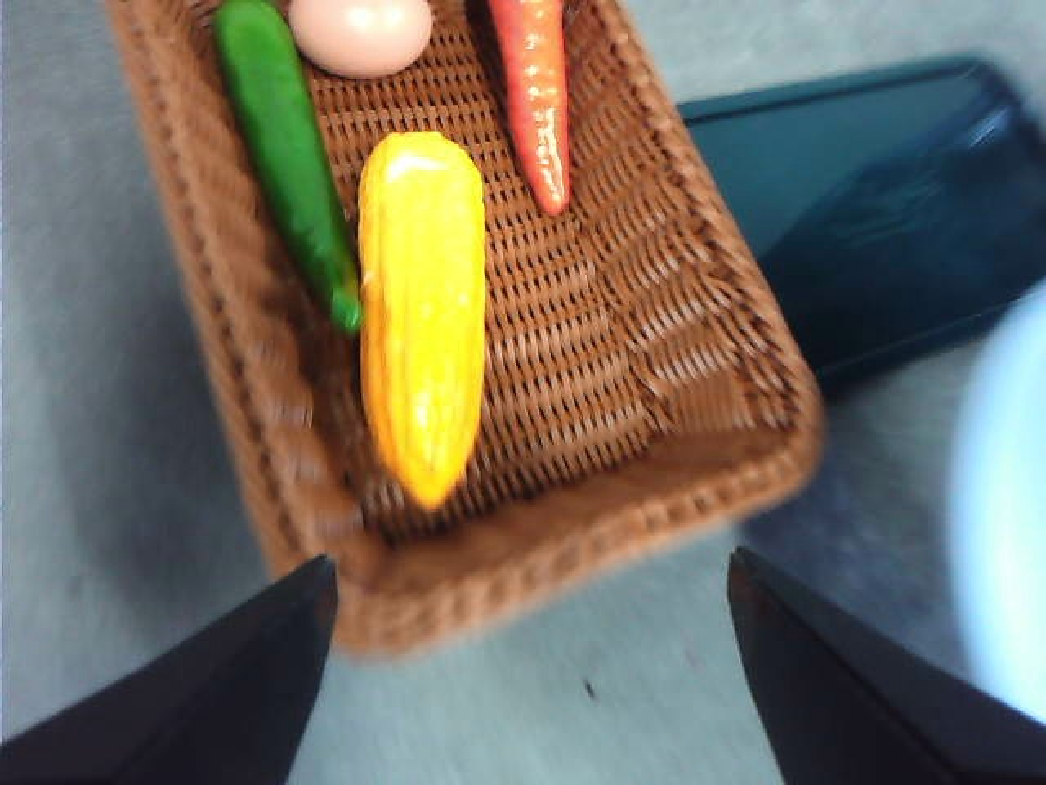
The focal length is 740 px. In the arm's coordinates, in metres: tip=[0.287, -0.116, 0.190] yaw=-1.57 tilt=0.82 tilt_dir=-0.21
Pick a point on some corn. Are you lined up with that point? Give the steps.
Corn: pixel (422, 311)
Where the gripper would land if lowered vertically: (441, 666)
Error right in the image ≈ -0.019 m
Error up in the image ≈ 0.110 m
Image right, in the arm's axes = (cos(yaw), sin(yaw)) = (cos(-1.57), sin(-1.57)) = (0.001, -1.000)
Image up, in the arm's axes = (-sin(yaw), cos(yaw)) = (1.000, 0.001)
Move = error right × image right + error up × image up = -0.019 × (0.001, -1.000) + 0.110 × (1.000, 0.001) = (0.110, 0.019) m
Goal = tip + move = (0.287, -0.116) + (0.110, 0.019) = (0.397, -0.097) m
Distance to move = √(0.110² + 0.019²) = 0.112 m
Lined up (within 0.02 m)? 0.112 ≥ 0.02, so no
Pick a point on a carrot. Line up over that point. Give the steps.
Carrot: pixel (536, 98)
Where the gripper would land if lowered vertically: (441, 666)
Error right in the image ≈ 0.024 m
Error up in the image ≈ 0.223 m
Image right, in the arm's axes = (cos(yaw), sin(yaw)) = (cos(-1.57), sin(-1.57)) = (0.001, -1.000)
Image up, in the arm's axes = (-sin(yaw), cos(yaw)) = (1.000, 0.001)
Move = error right × image right + error up × image up = 0.024 × (0.001, -1.000) + 0.223 × (1.000, 0.001) = (0.223, -0.024) m
Goal = tip + move = (0.287, -0.116) + (0.223, -0.024) = (0.510, -0.140) m
Distance to move = √(0.223² + (-0.024)²) = 0.224 m
Already lined up (within 0.02 m)? 0.224 ≥ 0.02, so no
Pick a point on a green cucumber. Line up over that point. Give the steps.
Green cucumber: pixel (291, 156)
Where the gripper would land if lowered vertically: (441, 666)
Error right in the image ≈ -0.072 m
Error up in the image ≈ 0.180 m
Image right, in the arm's axes = (cos(yaw), sin(yaw)) = (cos(-1.57), sin(-1.57)) = (0.001, -1.000)
Image up, in the arm's axes = (-sin(yaw), cos(yaw)) = (1.000, 0.001)
Move = error right × image right + error up × image up = -0.072 × (0.001, -1.000) + 0.180 × (1.000, 0.001) = (0.180, 0.072) m
Goal = tip + move = (0.287, -0.116) + (0.180, 0.072) = (0.467, -0.044) m
Distance to move = √(0.180² + 0.072²) = 0.194 m
Already lined up (within 0.02 m)? 0.194 ≥ 0.02, so no
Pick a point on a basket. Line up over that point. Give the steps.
Basket: pixel (719, 354)
Where the gripper would land if lowered vertically: (441, 666)
Error right in the image ≈ 0.099 m
Error up in the image ≈ 0.113 m
Image right, in the arm's axes = (cos(yaw), sin(yaw)) = (cos(-1.57), sin(-1.57)) = (0.001, -1.000)
Image up, in the arm's axes = (-sin(yaw), cos(yaw)) = (1.000, 0.001)
Move = error right × image right + error up × image up = 0.099 × (0.001, -1.000) + 0.113 × (1.000, 0.001) = (0.113, -0.099) m
Goal = tip + move = (0.287, -0.116) + (0.113, -0.099) = (0.400, -0.215) m
Distance to move = √(0.113² + (-0.099)²) = 0.150 m
Already lined up (within 0.02 m)? 0.150 ≥ 0.02, so no
